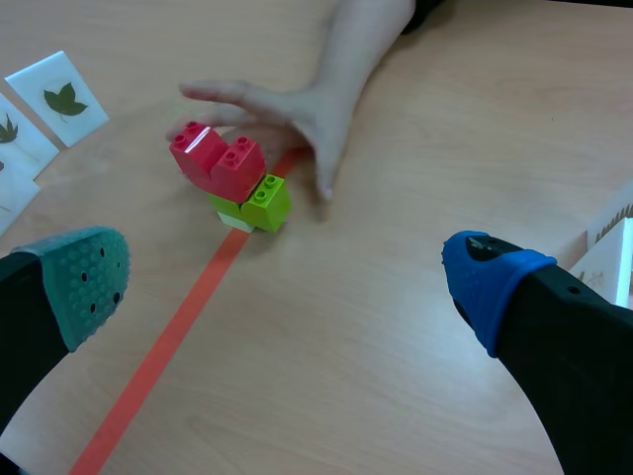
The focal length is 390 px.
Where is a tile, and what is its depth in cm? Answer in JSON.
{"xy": [25, 147], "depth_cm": 41.4}
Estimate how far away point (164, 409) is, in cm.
29.4
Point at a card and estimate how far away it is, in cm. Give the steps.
Pixel: (51, 86)
Edges: (33, 64), (85, 136)
Apparent size = √((85 − 33)² + (136 − 64)²) = 89 px
Actual size ≈ 9.1 cm
Depth = focal length × actual size / apparent size = 390 × 9.1 / 89 = 39.9 cm
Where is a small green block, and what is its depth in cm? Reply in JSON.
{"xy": [267, 208], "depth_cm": 31.3}
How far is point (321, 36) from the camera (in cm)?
53.4
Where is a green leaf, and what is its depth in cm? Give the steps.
Pixel: (62, 103)
Edges: (52, 109), (74, 93)
Apparent size = √((74 − 52)² + (109 − 93)²) = 27 px
Actual size ≈ 3.0 cm
Depth = focal length × actual size / apparent size = 390 × 3.0 / 27 = 43.3 cm
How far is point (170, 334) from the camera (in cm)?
32.6
